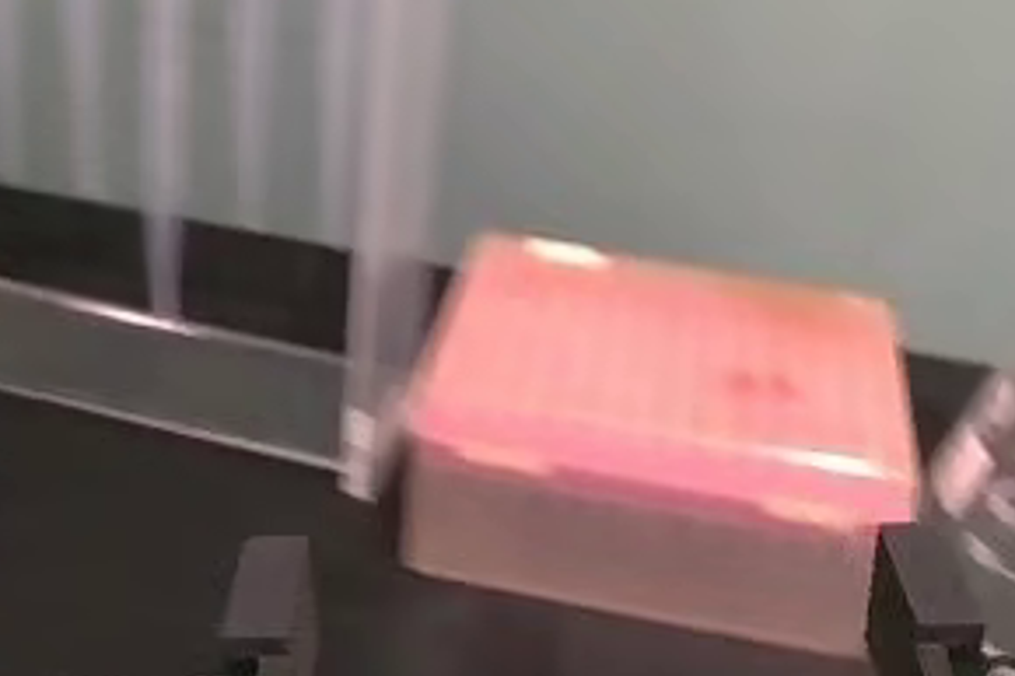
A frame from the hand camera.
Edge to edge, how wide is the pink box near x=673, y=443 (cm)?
11.6 centimeters
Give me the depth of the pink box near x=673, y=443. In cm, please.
31.2 centimeters
